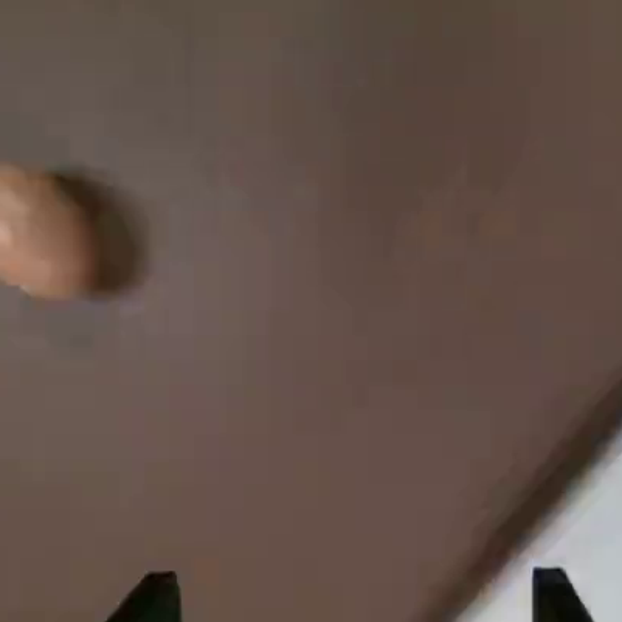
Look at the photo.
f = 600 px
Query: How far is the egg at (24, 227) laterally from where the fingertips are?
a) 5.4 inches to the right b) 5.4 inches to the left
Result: b
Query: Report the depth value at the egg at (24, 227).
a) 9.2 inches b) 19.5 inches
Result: a
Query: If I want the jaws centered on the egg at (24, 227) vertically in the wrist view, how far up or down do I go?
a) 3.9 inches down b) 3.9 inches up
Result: b
